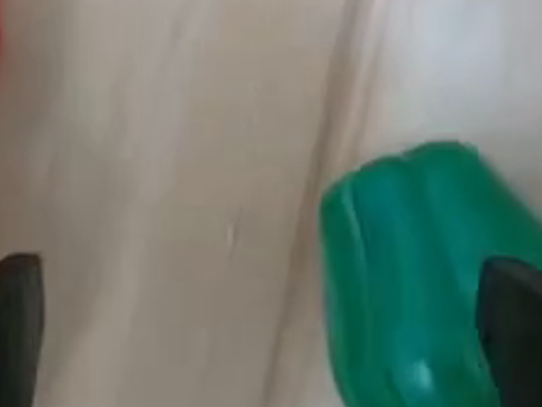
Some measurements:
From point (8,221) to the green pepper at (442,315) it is ten centimetres.
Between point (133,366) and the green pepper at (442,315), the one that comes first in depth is the green pepper at (442,315).
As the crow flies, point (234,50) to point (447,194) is six centimetres.
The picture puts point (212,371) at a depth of nineteen centimetres.
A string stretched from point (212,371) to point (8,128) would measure eight centimetres.
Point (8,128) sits nineteen centimetres from the camera.
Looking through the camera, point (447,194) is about sixteen centimetres away.
